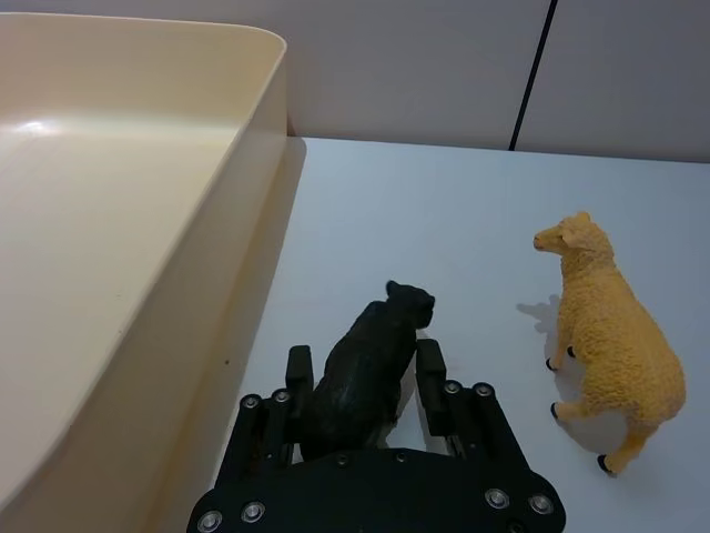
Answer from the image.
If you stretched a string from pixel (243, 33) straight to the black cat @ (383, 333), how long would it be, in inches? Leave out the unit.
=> 9.9
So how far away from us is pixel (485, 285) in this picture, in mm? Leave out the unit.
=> 245
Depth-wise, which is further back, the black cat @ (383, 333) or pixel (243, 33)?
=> pixel (243, 33)
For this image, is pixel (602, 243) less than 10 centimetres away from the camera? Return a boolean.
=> false
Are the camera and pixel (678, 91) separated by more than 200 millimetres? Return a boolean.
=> true
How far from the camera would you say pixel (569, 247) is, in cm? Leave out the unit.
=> 17.4
